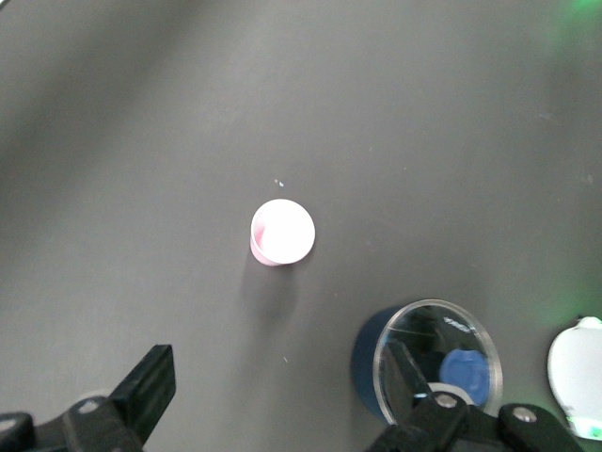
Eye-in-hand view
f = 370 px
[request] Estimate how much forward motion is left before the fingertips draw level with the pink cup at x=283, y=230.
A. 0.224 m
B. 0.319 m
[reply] B
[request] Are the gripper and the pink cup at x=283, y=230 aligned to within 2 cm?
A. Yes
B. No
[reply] B
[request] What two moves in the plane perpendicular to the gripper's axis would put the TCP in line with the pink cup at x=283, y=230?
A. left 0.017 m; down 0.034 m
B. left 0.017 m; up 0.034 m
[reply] B
